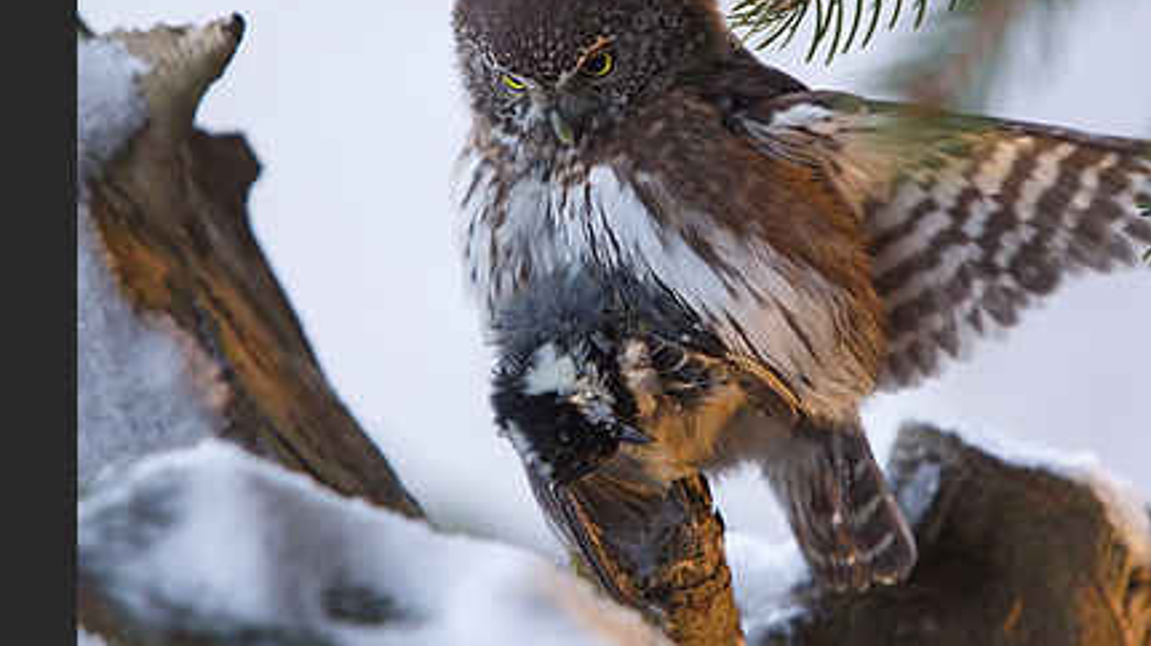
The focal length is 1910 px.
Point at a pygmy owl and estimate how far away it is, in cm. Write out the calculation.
Location: (749, 230)
Edge pixels: (460, 65), (973, 343)
Span in pixels = sqrt((973 - 460)**2 + (343 - 65)**2) = 583 px
Real span ~ 14.5 cm
Depth = focal length * real span / span in pixels = 1910 * 14.5 / 583 = 47.5 cm
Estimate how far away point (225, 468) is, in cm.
34.9
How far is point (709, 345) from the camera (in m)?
0.462
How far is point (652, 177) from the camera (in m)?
0.474
